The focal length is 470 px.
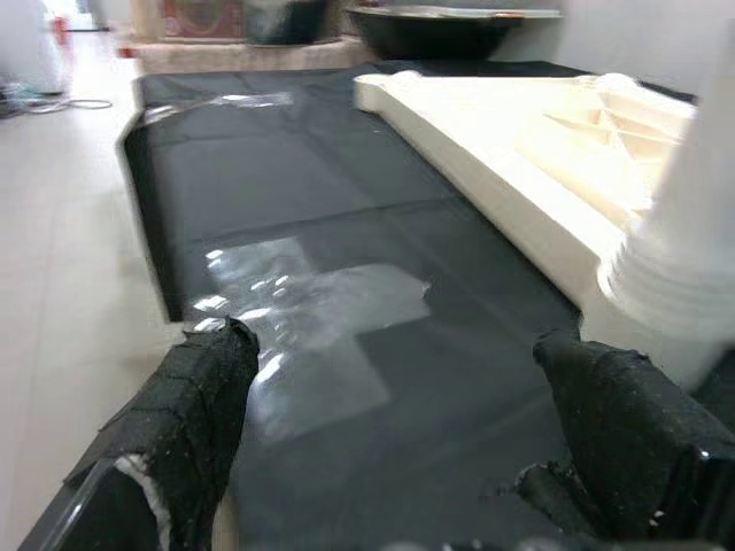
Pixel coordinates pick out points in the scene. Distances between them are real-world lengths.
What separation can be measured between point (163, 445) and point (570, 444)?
7.3 cm

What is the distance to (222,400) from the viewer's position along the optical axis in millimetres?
82

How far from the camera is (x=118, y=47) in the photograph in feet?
3.104

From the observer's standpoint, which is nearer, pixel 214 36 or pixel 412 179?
pixel 412 179

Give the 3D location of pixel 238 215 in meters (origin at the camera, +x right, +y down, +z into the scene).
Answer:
(-0.098, -0.045, 0.342)

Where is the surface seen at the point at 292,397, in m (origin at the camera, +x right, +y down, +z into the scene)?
(-0.035, 0.052, 0.201)

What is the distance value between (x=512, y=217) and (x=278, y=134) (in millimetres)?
283

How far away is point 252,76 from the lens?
0.739m

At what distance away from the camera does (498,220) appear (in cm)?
34.4

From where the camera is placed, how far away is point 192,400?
0.071m

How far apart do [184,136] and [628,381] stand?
0.490 m

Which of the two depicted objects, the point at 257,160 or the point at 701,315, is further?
the point at 257,160

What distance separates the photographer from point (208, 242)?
308 mm

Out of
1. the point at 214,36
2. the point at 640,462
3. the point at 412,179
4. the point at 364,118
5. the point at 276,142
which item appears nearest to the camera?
the point at 640,462

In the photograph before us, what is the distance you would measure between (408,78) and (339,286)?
0.407 m

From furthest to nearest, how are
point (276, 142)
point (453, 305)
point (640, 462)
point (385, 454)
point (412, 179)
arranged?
1. point (276, 142)
2. point (412, 179)
3. point (453, 305)
4. point (385, 454)
5. point (640, 462)

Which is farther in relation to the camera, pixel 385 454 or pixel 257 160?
pixel 257 160

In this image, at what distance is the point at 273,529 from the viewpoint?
154 mm

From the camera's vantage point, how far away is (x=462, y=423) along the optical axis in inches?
7.56

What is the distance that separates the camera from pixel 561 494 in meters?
0.084

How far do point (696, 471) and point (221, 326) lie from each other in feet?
0.269

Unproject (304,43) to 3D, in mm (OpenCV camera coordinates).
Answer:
(-160, -548, 1096)

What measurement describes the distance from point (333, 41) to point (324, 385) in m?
1.104
